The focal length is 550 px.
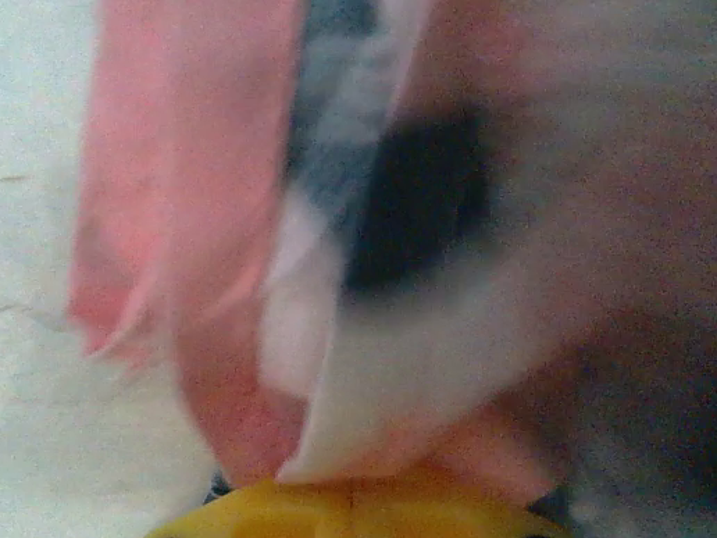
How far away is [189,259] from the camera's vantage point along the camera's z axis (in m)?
0.074

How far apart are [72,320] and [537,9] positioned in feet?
0.238

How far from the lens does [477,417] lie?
0.253ft

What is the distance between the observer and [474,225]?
72 mm

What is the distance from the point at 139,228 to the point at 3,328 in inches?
0.90

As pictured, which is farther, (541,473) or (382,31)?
(541,473)

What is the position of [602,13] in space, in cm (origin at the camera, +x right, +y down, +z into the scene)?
(3.0, -3.1, 6.6)

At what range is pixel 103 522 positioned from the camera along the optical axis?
8.7 centimetres

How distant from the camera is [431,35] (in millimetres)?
65

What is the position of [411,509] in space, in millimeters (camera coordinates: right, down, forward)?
(7, 31, 71)

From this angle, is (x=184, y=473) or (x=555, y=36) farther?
(x=184, y=473)

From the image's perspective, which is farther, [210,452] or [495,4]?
[210,452]

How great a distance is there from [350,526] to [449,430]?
19mm

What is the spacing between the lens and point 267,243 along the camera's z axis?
7.3 centimetres

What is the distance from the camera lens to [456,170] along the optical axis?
0.071 m

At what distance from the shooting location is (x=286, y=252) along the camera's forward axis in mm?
73

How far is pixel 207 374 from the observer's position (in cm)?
7.9

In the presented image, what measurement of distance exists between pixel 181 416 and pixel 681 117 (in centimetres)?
8.0

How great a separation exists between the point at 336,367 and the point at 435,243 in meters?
0.021

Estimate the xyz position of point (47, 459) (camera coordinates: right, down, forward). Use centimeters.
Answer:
(-4.7, 2.9, 8.0)

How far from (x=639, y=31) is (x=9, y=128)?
0.076 meters
